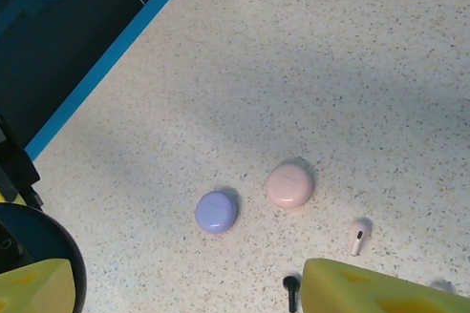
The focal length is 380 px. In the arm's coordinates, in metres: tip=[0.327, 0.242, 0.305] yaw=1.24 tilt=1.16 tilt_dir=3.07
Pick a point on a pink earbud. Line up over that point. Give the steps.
Pink earbud: at (359, 236)
Where the gripper would land: below the picture
Error right in the picture ≈ 0.022 m
Error up in the picture ≈ 0.099 m
Picture right, in the arm's axes = (cos(yaw), sin(yaw)) = (cos(1.24), sin(1.24)) = (0.325, 0.946)
Picture up, in the arm's axes = (-sin(yaw), cos(yaw)) = (-0.946, 0.325)
Move = error right × picture right + error up × picture up = 0.022 × (0.325, 0.946) + 0.099 × (-0.946, 0.325) = (-0.087, 0.053) m
New position = tip + move = (0.327, 0.242) + (-0.087, 0.053) = (0.240, 0.295) m
Distance to move = √((-0.087)² + 0.053²) = 0.102 m
Lined up to begin with (within 0.02 m)? 0.102 ≥ 0.02, so no
